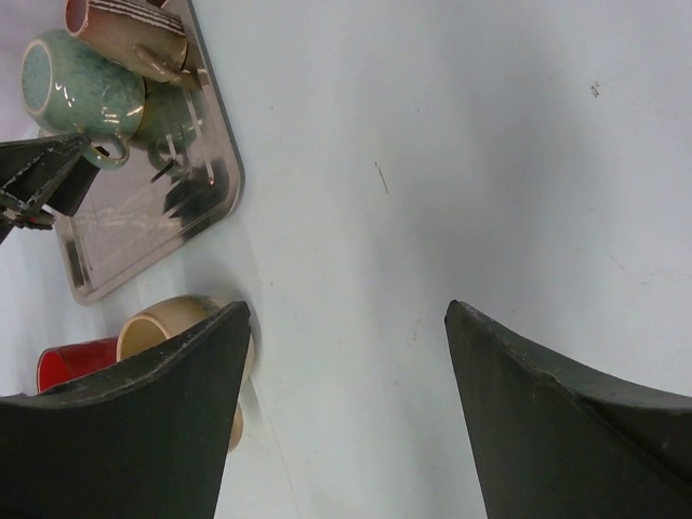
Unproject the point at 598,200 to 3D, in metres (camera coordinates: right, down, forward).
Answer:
(0.138, -0.034, 0.234)

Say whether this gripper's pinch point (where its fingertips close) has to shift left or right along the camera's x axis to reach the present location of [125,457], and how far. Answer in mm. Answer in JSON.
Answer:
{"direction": "left", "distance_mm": 36}

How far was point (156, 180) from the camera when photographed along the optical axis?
45.7 cm

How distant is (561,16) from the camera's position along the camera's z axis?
0.238 m

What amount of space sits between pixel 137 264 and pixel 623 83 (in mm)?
476

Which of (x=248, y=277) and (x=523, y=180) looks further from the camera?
(x=248, y=277)

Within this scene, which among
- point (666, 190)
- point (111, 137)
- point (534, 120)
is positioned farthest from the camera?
point (111, 137)

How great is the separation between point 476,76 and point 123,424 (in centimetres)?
27.2

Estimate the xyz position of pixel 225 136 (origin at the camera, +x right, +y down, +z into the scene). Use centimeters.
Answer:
(-11.4, -11.4, 38.4)

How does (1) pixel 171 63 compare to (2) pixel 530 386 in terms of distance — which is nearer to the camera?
(2) pixel 530 386

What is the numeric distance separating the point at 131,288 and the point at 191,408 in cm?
46.3

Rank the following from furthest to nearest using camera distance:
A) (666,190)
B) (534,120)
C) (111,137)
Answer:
(111,137) > (534,120) > (666,190)

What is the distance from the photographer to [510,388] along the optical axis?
0.090 meters

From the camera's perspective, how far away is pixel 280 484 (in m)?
0.386

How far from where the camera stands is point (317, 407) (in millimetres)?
355

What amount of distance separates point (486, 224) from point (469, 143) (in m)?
0.053

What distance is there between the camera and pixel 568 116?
0.786 ft

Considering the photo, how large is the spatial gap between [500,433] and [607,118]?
207 millimetres

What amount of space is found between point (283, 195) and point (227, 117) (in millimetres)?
101

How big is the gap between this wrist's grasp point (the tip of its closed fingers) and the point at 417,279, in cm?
15.6

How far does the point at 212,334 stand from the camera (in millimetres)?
110

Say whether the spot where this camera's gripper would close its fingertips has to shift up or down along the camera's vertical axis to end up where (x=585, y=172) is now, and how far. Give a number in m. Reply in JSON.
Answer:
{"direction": "up", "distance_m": 0.067}

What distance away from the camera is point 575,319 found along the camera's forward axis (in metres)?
0.244

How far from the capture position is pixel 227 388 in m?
0.123

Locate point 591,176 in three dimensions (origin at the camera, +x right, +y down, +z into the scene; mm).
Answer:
(135, -48, 235)

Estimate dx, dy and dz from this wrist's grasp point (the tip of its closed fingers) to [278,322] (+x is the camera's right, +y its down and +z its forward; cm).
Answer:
(-6.3, 3.7, 22.4)

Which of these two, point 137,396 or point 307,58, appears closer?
point 137,396
